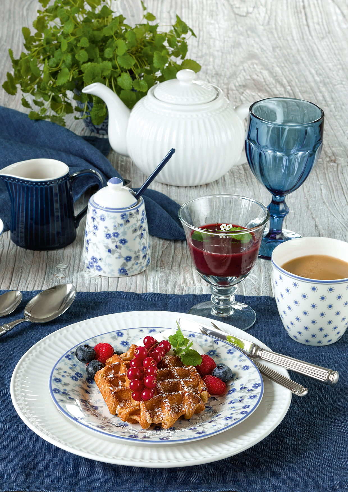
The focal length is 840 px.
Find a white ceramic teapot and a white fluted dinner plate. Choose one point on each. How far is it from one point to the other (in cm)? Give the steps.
White ceramic teapot: at (178, 130), depth ≈ 116.5 cm
White fluted dinner plate: at (121, 450), depth ≈ 70.4 cm
Gap across the image ≈ 33.8 cm
Depth gap = 116.5 - 70.4 = 46.1 cm
Distance = √(gap across the image² + depth gap²) = √(33.8² + 46.1²) = 57.2 cm
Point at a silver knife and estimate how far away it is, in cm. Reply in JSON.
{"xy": [268, 354], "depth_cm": 80.5}
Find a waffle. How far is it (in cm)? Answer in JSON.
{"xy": [166, 395], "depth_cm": 74.9}
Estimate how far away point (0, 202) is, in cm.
111.4
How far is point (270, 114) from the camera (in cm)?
106.8
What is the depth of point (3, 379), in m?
0.813
